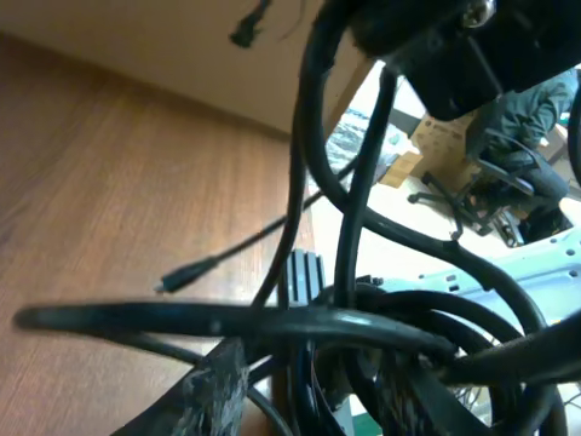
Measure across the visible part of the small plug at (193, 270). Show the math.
Physical size ≈ 8.8 cm
Edges: (156, 290), (217, 259)
Size in pixels = √((217 − 156)² + (290 − 259)²) = 68 px
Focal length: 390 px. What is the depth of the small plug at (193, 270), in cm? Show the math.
Depth = focal length × physical size / size in pixels = 390 × 8.8 / 68 = 50.5 cm
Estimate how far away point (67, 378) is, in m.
0.356
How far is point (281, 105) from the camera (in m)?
0.807
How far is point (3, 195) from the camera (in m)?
0.453
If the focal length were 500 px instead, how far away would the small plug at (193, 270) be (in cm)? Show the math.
Depth = focal length × physical size / size in pixels = 500 × 8.8 / 68 = 64.7 cm
